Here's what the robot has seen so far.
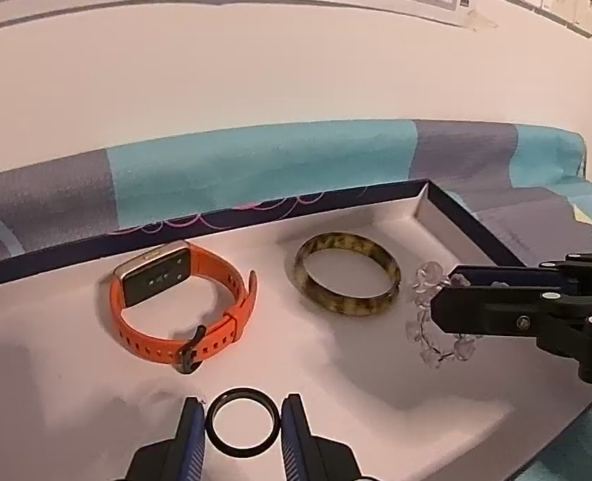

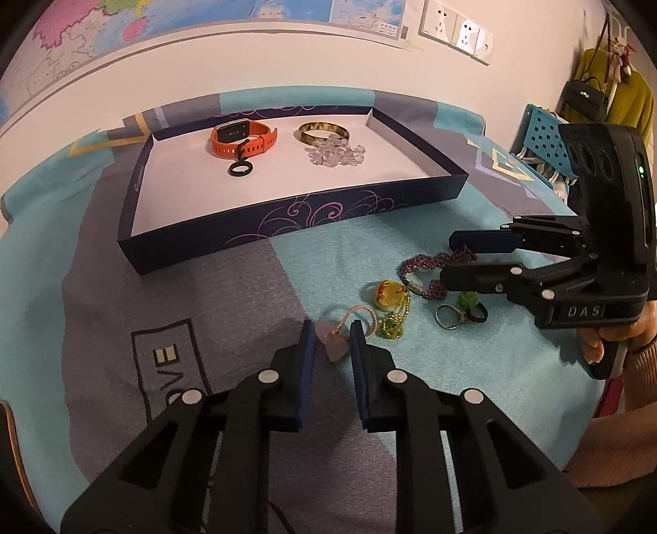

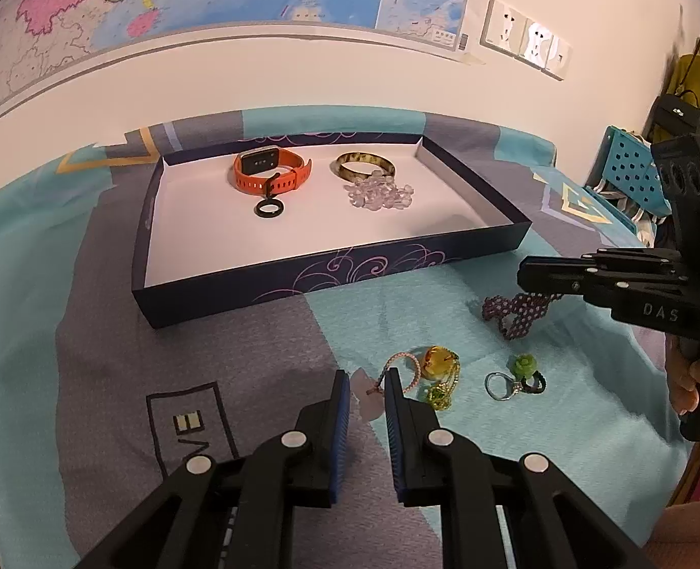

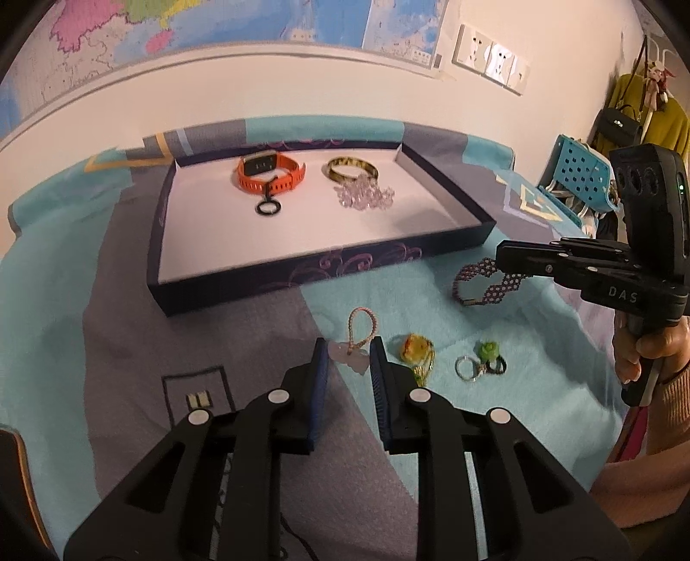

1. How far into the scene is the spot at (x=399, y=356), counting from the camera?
The distance between the lens and the spot at (x=399, y=356) is 6.2 inches.
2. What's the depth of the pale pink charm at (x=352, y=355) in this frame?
The estimated depth of the pale pink charm at (x=352, y=355) from the camera is 5.1 inches.
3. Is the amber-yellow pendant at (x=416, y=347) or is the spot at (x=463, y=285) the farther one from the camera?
Between the spot at (x=463, y=285) and the amber-yellow pendant at (x=416, y=347), the one that lies farther from the camera is the spot at (x=463, y=285).
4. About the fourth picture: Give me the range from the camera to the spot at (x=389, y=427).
From where the picture was taken, the spot at (x=389, y=427) is about 2.7 inches away.
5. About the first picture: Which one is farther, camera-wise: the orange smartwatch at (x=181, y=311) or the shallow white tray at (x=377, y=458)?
In terms of distance to the camera, between the orange smartwatch at (x=181, y=311) and the shallow white tray at (x=377, y=458) the larger belongs to the orange smartwatch.
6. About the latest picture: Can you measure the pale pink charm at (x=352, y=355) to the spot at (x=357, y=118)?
Measured in 3D, the distance from the pale pink charm at (x=352, y=355) to the spot at (x=357, y=118) is 14.2 inches.
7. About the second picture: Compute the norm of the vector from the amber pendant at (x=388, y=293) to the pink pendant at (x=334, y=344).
Straight-line distance, the amber pendant at (x=388, y=293) to the pink pendant at (x=334, y=344): 1.7 inches.
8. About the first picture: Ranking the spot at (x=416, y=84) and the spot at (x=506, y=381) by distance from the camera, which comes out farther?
Ranking the spot at (x=416, y=84) and the spot at (x=506, y=381) by depth, the farther comes out as the spot at (x=416, y=84).
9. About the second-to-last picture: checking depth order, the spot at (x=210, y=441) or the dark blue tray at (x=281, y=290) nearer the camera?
In the depth comparison of the spot at (x=210, y=441) and the dark blue tray at (x=281, y=290), the closer one is the spot at (x=210, y=441).
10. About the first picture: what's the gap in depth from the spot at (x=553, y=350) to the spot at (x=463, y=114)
Along the optical axis, the spot at (x=463, y=114) is offset behind the spot at (x=553, y=350) by 11.0 inches.
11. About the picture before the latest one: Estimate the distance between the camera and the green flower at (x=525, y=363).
The depth of the green flower at (x=525, y=363) is 6.3 inches.
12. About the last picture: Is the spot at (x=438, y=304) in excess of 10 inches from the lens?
no
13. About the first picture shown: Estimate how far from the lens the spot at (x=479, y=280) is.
As far as I can tell, the spot at (x=479, y=280) is 6.9 inches from the camera.
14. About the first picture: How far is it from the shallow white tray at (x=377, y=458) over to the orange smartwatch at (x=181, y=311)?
Between the shallow white tray at (x=377, y=458) and the orange smartwatch at (x=181, y=311), the distance is 4.7 inches.
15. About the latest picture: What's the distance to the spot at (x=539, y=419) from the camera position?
The z-distance from the camera to the spot at (x=539, y=419) is 5.2 inches.
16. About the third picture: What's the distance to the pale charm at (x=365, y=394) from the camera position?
The z-distance from the camera to the pale charm at (x=365, y=394) is 5.8 inches.
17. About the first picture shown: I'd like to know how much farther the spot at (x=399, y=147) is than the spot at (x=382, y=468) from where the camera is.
The spot at (x=399, y=147) sits deeper in the scene than the spot at (x=382, y=468), by 8.0 inches.
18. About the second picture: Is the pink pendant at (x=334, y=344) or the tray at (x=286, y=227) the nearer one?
For the pink pendant at (x=334, y=344) versus the tray at (x=286, y=227), closer to the camera is the pink pendant.
